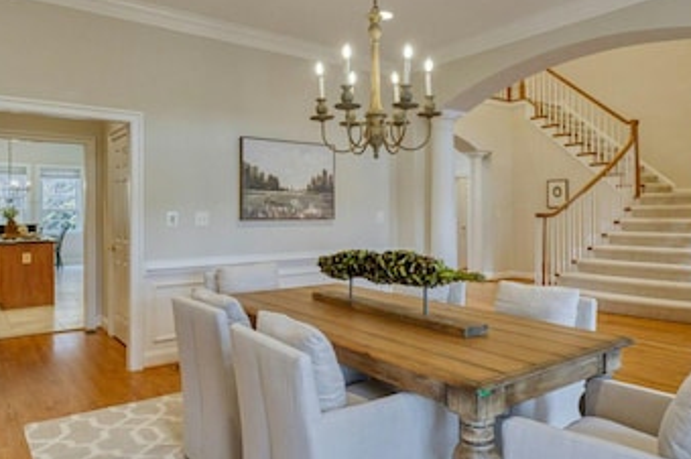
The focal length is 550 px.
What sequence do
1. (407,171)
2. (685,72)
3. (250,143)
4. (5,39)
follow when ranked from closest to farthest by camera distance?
(5,39)
(250,143)
(407,171)
(685,72)

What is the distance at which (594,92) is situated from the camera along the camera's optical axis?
916 centimetres

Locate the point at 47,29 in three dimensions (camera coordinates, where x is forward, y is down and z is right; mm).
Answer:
(3959, -1433, -2094)

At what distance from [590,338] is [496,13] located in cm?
298

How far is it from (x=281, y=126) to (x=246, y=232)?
1015 millimetres

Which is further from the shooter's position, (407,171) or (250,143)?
(407,171)

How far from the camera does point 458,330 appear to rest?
2.22m

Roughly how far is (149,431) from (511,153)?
7.71 meters

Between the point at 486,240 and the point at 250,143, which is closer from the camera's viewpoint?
the point at 250,143

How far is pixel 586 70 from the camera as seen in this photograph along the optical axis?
30.2ft

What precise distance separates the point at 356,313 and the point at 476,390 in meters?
1.19

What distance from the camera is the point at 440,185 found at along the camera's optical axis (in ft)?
18.2

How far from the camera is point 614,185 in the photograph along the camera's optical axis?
7.36 m

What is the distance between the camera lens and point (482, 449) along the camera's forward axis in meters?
1.69

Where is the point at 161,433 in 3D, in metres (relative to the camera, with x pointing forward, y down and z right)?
(3.25, 1.14, -1.02)

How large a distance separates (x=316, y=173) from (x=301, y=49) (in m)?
1.16

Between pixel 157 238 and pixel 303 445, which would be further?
pixel 157 238

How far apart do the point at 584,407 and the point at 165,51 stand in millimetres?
3913

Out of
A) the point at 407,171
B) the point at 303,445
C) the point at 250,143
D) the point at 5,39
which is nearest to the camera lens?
the point at 303,445

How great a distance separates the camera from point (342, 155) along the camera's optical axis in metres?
5.44

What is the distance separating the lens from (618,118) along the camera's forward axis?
797 centimetres

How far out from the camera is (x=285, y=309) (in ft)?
9.60

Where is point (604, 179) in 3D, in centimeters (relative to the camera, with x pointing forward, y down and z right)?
(720, -69, 356)
